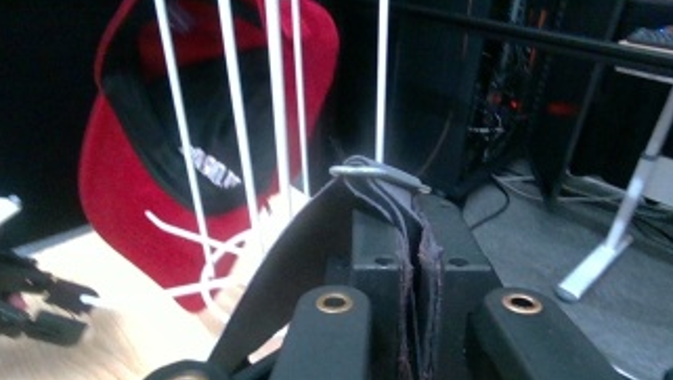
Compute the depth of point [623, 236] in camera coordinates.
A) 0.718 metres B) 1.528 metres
B) 1.528 metres
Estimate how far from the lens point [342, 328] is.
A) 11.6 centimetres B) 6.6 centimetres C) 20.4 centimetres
B) 6.6 centimetres
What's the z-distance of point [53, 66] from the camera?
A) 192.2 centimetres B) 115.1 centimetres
B) 115.1 centimetres
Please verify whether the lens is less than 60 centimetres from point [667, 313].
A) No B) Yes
A) No
